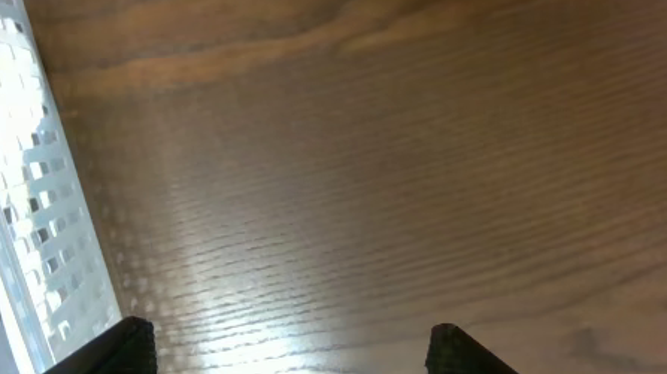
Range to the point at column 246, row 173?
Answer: roughly 25.5 cm
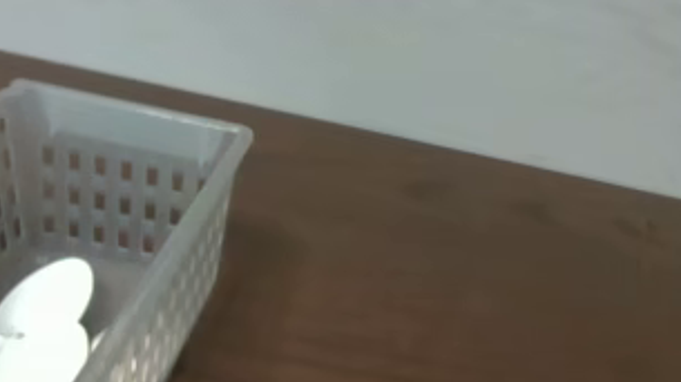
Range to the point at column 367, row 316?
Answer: roughly 39.7 cm
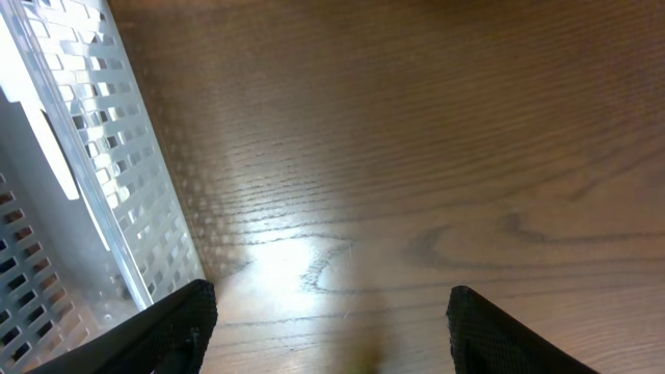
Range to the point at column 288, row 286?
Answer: roughly 28.0 cm
